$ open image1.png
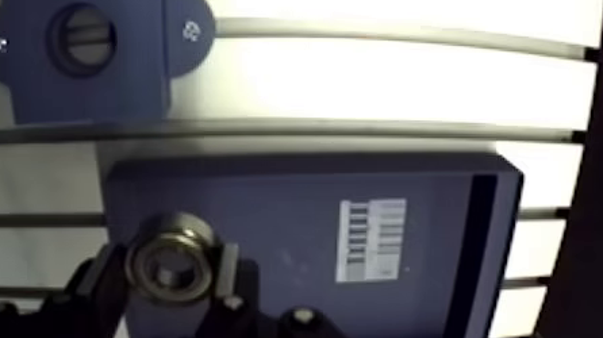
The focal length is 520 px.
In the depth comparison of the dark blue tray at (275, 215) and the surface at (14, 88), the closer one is the surface at (14, 88).
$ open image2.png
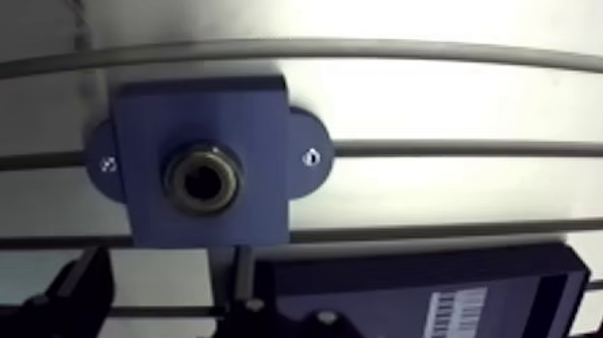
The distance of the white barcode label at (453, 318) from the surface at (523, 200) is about 8.4 cm.
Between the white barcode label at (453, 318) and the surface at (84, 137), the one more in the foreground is the surface at (84, 137).
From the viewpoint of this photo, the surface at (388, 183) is 26.3 cm away.
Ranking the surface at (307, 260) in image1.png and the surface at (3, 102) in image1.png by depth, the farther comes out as the surface at (307, 260) in image1.png.
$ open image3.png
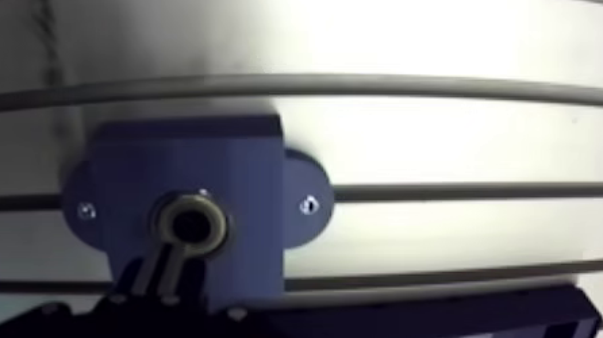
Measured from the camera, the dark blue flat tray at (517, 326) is 23.7 cm away.
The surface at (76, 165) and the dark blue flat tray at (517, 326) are 22.3 cm apart.
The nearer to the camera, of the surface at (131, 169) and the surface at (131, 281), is the surface at (131, 281).
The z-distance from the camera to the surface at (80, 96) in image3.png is 20.3 cm.
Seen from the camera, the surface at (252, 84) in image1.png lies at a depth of 24.9 cm.
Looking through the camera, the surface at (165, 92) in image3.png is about 20.7 cm away.
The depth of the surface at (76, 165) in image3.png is 20.7 cm.
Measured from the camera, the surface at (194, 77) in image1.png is 24.5 cm away.
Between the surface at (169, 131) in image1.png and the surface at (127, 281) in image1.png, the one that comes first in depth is the surface at (127, 281) in image1.png.
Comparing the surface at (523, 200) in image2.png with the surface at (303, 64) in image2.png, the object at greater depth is the surface at (523, 200) in image2.png.
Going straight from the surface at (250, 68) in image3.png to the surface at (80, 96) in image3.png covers 7.3 cm.
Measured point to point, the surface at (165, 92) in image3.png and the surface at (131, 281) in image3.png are 8.9 cm apart.
